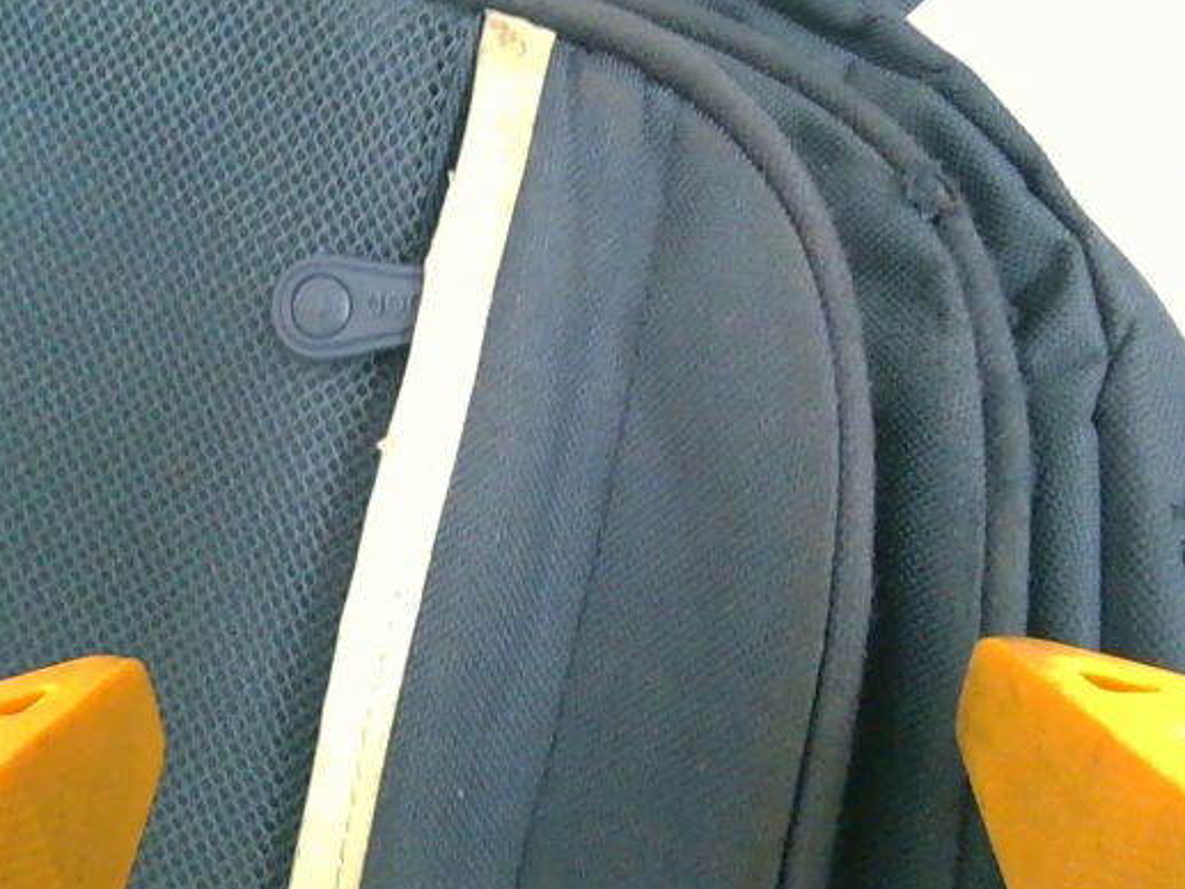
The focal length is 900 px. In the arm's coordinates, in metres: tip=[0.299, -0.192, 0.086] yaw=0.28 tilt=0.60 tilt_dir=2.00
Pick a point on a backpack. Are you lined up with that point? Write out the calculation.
Backpack: at (445, 296)
Spot straight below the gripper: (579, 655)
Error right in the picture ≈ -0.017 m
Error up in the picture ≈ 0.046 m
Picture right, in the arm's axes = (cos(yaw), sin(yaw)) = (cos(0.28), sin(0.28)) = (0.961, 0.276)
Picture up, in the arm's axes = (-sin(yaw), cos(yaw)) = (-0.276, 0.961)
Move = error right × picture right + error up × picture up = -0.017 × (0.961, 0.276) + 0.046 × (-0.276, 0.961) = (-0.029, 0.040) m
Target = tip + move = (0.299, -0.192) + (-0.029, 0.040) = (0.270, -0.152) m
Distance to move = √((-0.029)² + 0.040²) = 0.049 m
Lined up (within 0.02 m)? 0.049 ≥ 0.02, so no
